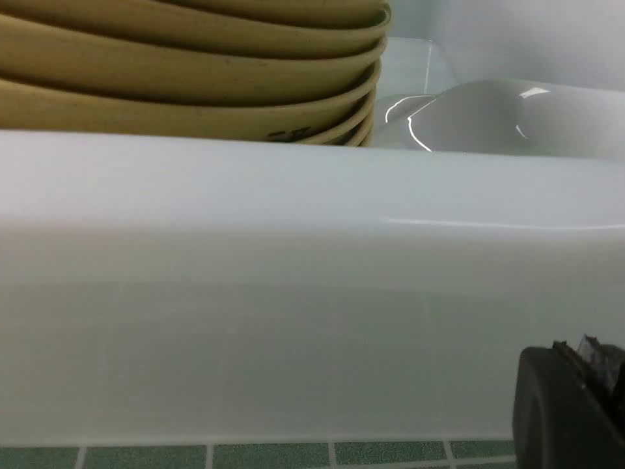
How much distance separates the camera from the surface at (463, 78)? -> 49.1 centimetres
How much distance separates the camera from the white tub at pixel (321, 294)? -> 13.4 centimetres
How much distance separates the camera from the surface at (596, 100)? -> 27.9 centimetres
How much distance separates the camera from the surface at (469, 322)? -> 14.9 centimetres
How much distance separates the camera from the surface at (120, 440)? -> 21.4 centimetres
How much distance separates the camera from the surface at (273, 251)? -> 11.8 centimetres
